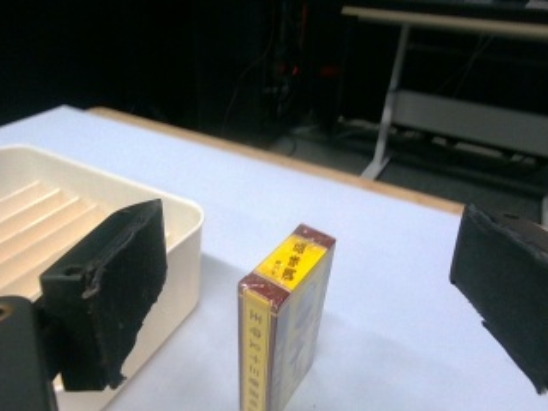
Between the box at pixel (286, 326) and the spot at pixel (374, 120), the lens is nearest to the box at pixel (286, 326).
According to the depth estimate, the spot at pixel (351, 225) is 0.41 m from the camera.
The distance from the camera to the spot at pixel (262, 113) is 1.94 m.
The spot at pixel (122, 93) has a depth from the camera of 1.54 m.
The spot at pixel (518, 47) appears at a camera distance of 1.44 m.
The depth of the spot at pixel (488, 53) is 1.50 m.
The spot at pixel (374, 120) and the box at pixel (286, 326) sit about 1.95 m from each other.
